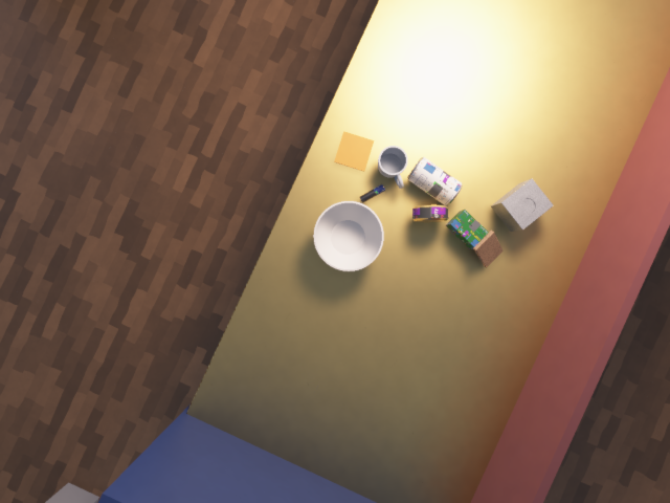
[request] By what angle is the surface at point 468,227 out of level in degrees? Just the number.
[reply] 0
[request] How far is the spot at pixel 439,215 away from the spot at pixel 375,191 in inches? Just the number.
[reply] 6.7
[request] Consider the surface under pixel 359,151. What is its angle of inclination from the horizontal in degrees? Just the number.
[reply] 0
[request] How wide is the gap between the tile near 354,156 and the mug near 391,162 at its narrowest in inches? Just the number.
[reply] 1.0
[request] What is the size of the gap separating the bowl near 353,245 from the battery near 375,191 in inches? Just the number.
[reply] 1.2
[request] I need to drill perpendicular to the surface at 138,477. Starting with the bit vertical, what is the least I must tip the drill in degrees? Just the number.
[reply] 90
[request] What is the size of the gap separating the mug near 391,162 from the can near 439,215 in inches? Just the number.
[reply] 2.1
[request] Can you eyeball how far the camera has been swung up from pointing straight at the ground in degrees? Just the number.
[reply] 1
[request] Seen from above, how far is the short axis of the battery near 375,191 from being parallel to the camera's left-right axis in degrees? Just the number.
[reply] 60
